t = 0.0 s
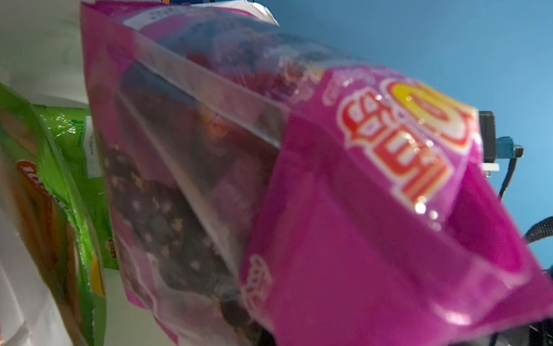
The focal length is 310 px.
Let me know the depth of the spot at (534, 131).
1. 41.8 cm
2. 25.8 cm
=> 1. 41.8 cm
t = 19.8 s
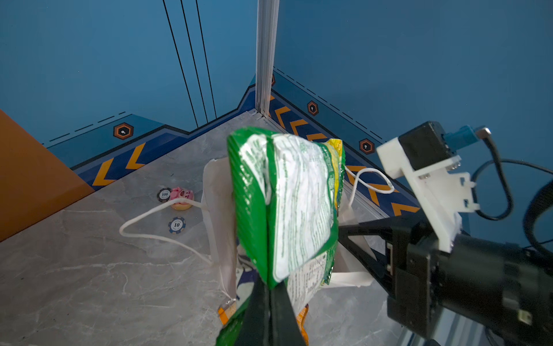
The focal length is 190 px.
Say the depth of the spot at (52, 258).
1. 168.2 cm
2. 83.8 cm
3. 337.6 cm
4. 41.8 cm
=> 4. 41.8 cm
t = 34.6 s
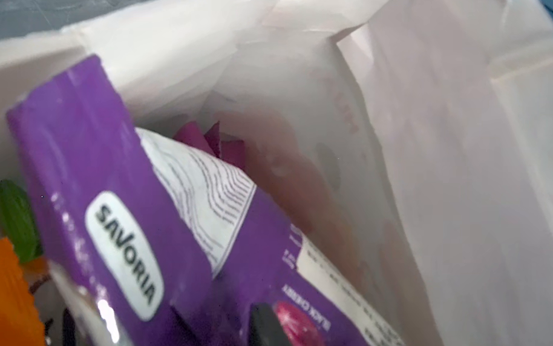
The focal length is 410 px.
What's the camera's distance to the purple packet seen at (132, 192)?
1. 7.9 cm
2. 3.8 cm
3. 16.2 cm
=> 1. 7.9 cm
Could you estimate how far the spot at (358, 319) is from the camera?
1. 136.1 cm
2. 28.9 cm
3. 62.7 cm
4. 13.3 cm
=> 4. 13.3 cm
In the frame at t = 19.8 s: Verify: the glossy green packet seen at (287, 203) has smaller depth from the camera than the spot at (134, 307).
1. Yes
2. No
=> 1. Yes
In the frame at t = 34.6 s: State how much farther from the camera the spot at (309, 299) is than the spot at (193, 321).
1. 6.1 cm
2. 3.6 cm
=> 2. 3.6 cm
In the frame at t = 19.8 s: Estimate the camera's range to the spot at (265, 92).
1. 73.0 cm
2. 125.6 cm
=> 1. 73.0 cm
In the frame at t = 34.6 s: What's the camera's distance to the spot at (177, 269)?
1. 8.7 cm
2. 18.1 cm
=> 1. 8.7 cm
